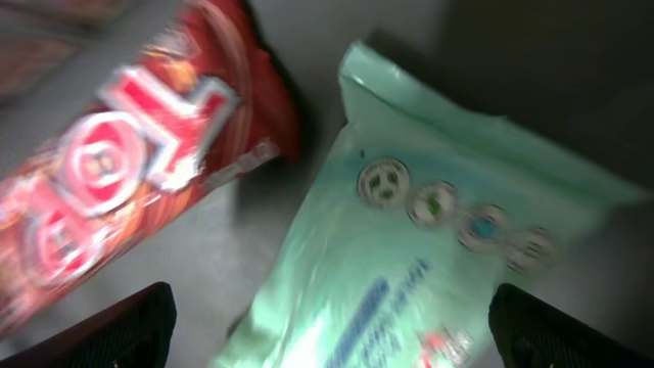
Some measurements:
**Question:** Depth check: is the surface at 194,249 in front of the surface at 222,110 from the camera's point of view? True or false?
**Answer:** False.

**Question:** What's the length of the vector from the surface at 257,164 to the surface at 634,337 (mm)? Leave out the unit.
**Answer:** 150

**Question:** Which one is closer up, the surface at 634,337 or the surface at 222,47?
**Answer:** surface at 222,47

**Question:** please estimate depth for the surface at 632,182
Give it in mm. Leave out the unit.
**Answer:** 105

